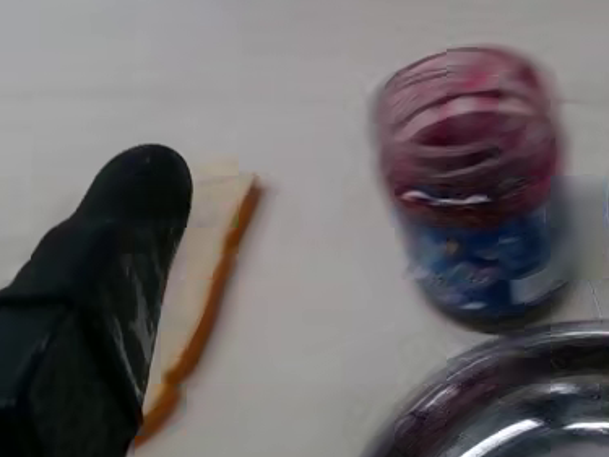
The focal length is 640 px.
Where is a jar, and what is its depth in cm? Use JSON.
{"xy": [470, 215], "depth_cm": 18.4}
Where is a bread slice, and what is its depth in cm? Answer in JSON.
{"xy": [224, 199], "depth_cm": 29.0}
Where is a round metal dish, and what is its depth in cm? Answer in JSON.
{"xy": [557, 417], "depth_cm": 18.3}
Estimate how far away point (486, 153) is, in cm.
17.8
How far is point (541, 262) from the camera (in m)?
0.199
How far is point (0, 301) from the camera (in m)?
0.067
